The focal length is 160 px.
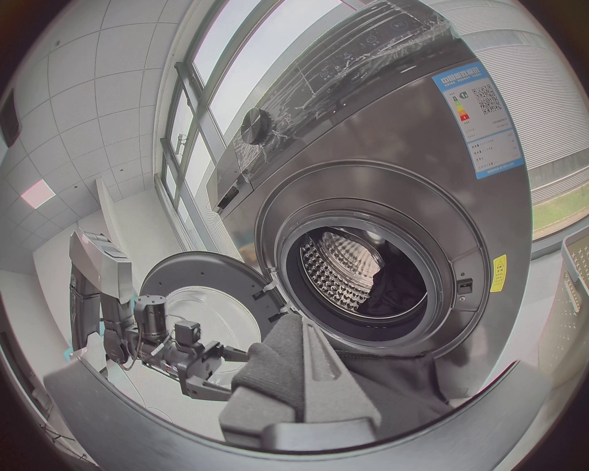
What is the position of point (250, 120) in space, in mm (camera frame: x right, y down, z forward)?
(-71, -185, 219)

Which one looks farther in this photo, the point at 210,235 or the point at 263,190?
the point at 210,235

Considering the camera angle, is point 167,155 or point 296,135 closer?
point 296,135

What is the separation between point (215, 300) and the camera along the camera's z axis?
1.173ft

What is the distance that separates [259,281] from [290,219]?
7.56 inches

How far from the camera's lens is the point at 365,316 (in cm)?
37.8

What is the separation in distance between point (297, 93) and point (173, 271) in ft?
1.47

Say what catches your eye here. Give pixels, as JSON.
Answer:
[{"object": "cloth", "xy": [277, 361]}]

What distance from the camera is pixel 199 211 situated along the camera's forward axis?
2.36 meters

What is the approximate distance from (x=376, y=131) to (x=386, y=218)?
0.11 metres

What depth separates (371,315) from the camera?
1.232ft

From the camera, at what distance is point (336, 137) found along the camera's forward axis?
17.0 centimetres

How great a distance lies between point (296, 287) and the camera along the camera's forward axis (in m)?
0.39

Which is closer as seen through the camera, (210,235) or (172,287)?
(172,287)

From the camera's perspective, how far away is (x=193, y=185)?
2.15 metres

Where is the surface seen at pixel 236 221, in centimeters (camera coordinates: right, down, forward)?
(-14.7, -3.4, 39.2)

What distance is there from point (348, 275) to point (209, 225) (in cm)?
233.5

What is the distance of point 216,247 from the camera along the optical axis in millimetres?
2435
